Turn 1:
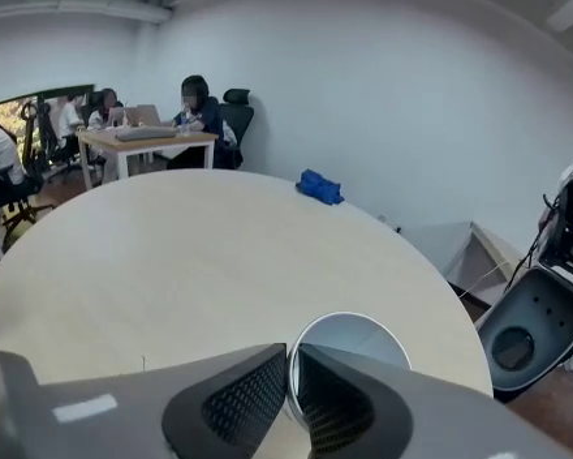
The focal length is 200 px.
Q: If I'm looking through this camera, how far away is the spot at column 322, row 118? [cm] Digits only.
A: 151.3
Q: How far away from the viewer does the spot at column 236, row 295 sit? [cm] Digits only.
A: 24.5
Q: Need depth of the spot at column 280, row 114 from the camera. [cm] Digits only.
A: 166.4
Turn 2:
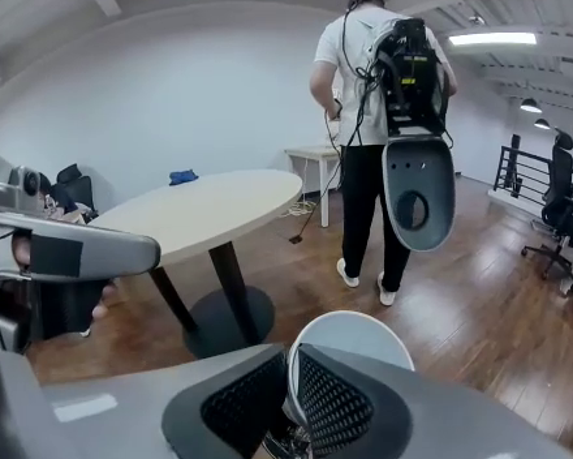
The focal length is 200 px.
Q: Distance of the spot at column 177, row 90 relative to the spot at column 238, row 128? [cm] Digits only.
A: 72.1
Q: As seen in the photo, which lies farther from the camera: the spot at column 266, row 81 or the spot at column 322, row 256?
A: spot at column 266, row 81
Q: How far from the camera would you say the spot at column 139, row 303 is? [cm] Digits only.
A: 117.4
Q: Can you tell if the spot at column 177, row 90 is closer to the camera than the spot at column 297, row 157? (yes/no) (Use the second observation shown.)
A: Yes
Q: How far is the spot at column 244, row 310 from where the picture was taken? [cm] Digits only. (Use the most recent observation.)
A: 77.4
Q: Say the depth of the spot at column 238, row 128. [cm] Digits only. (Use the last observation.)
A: 196.4
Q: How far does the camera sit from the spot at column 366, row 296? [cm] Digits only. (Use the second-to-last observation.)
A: 28.8
